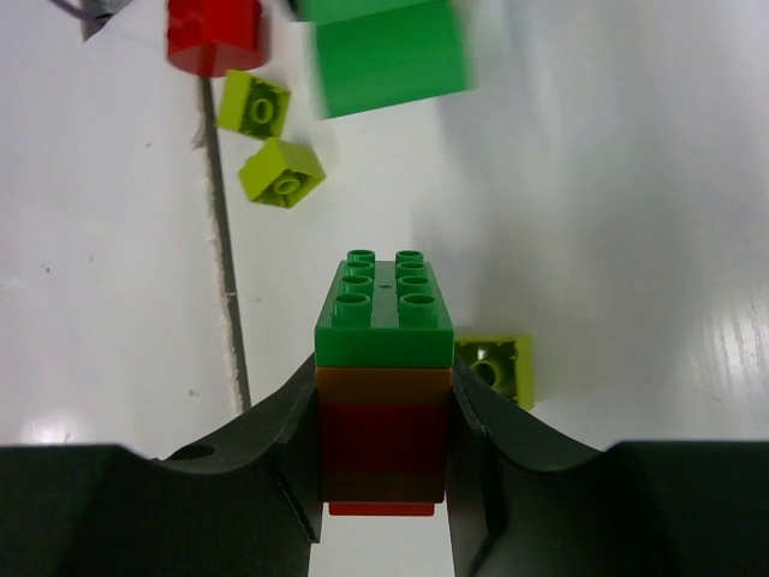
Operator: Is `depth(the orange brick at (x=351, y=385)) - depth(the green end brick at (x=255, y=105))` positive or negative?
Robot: negative
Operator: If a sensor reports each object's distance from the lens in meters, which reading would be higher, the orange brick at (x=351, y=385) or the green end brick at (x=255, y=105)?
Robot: the green end brick
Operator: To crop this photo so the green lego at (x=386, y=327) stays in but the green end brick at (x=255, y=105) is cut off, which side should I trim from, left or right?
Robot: left
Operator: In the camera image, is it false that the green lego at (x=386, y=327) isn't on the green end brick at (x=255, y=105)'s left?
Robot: no
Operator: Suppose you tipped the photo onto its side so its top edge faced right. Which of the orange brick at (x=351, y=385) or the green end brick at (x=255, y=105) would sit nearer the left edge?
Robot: the orange brick
